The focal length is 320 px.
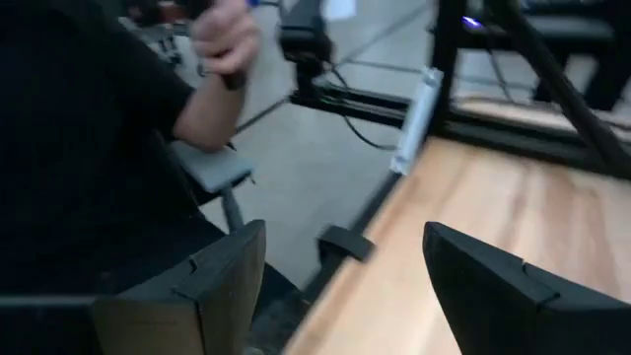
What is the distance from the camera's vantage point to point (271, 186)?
5.857 feet

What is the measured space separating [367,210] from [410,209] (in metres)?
0.053

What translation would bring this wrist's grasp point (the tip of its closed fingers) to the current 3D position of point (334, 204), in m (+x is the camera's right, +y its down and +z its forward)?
(0.087, 0.111, 1.511)

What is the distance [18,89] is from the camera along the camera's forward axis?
0.383 metres

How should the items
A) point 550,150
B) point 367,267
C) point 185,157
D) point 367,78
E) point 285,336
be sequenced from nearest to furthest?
1. point 285,336
2. point 367,267
3. point 550,150
4. point 185,157
5. point 367,78

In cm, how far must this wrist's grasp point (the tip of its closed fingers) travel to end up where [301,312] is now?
22.1

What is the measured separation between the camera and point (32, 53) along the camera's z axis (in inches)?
15.39

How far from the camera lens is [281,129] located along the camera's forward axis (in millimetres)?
2283

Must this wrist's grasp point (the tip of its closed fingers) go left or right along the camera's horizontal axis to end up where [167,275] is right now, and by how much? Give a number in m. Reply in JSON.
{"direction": "left", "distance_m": 0.042}

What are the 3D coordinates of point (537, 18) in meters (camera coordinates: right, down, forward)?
(0.516, -0.372, 0.736)

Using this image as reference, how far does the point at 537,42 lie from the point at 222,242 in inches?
17.30

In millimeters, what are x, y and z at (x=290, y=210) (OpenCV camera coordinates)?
(-126, 159, 1619)

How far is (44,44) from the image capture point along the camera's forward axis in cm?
40.2

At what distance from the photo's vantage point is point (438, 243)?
0.095m

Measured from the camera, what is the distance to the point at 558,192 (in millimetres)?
392

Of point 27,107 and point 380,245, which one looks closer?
point 380,245

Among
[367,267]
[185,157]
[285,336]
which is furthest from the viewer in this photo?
[185,157]

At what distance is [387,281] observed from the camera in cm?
31.8

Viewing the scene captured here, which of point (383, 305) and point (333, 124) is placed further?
point (333, 124)

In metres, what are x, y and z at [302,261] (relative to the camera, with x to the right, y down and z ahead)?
(-0.056, 0.352, 1.364)

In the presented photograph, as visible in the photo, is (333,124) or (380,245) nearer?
(380,245)

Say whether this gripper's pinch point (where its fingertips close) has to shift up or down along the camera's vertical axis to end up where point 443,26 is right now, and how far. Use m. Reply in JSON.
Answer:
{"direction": "up", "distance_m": 0.214}

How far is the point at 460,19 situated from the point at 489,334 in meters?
0.425

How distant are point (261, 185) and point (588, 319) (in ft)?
5.831

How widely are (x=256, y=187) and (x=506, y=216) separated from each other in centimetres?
152.3

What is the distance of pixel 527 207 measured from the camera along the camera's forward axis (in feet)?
1.238

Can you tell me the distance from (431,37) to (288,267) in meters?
1.114
